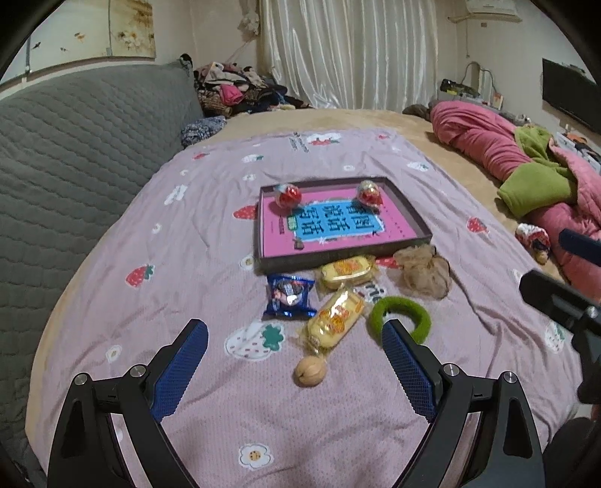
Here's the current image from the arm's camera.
the blue snack packet at [290, 295] camera distance: 0.305 metres
depth reading for the point at [109, 342]: 0.255 metres
distance camera to the dark shallow tray at [338, 257]: 0.360 metres
estimated 3D distance, the dark shallow tray at [338, 257] to the pink book at [274, 233]: 0.137 metres
estimated depth of the pink book at [274, 233]: 0.433 metres
estimated 3D distance, the walnut at [310, 371] to the point at [181, 146]: 1.265 metres
the walnut at [310, 371] depth from viewpoint: 0.226 metres
